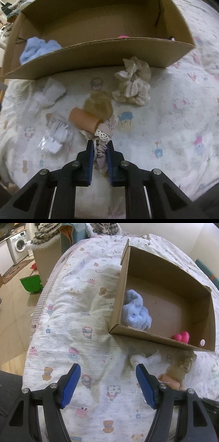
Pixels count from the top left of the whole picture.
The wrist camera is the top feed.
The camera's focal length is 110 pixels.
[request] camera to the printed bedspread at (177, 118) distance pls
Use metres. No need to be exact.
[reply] Approximately 0.11 m.
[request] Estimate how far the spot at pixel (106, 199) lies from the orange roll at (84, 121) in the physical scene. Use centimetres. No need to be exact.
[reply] Approximately 10 cm.
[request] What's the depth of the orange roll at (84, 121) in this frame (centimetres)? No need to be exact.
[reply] Approximately 13 cm.
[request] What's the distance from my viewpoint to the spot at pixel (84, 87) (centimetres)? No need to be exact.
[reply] Approximately 16 cm.
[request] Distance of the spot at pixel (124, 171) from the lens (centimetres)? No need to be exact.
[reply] Approximately 7 cm.
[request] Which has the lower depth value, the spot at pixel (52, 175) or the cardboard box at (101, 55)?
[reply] The spot at pixel (52, 175).
